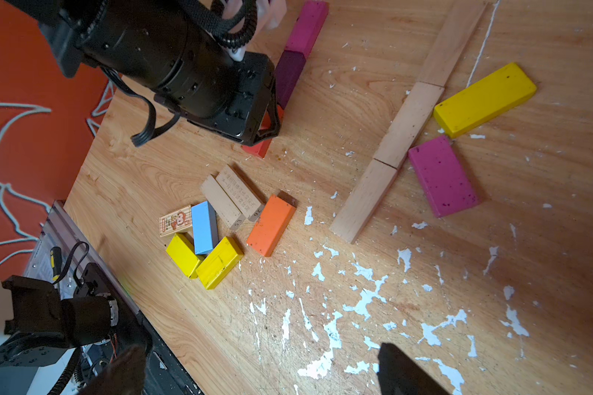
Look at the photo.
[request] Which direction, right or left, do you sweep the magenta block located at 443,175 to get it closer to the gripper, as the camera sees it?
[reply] Left.
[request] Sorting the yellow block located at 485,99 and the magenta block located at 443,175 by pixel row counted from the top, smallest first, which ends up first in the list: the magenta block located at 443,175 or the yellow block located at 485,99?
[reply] The yellow block.
